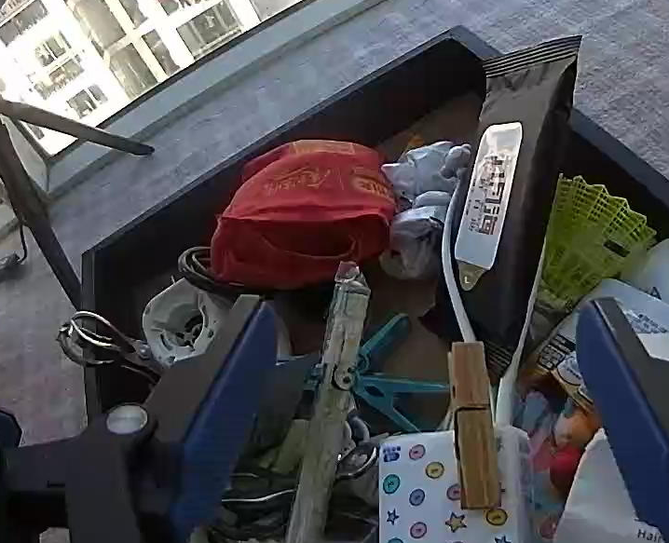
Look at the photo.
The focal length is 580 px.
**Question:** Which of pixel (x=301, y=62) and pixel (x=387, y=486) is the camera farther from?
**Answer:** pixel (x=301, y=62)

**Question:** Quick one: pixel (x=371, y=418) or pixel (x=91, y=63), which is farther out from the camera?
**Answer:** pixel (x=91, y=63)

**Question:** please estimate depth for pixel (x=273, y=143)
[metres]
**Answer:** 0.393 meters

**Question:** How far does pixel (x=657, y=268) lie from the point of view of this shot (metres)?
**Answer:** 0.225 meters

**Question:** How far back from the lens is pixel (x=570, y=344) (metres)?
**Answer:** 0.226 meters

**Question:** How much is the distance from pixel (x=301, y=62) to pixel (x=657, y=268) (metres)?
**Answer:** 0.417 meters

**Question:** Find the real distance, not the image one, between pixel (x=371, y=418) and pixel (x=387, y=486). [metres]
**Answer:** 0.068 meters

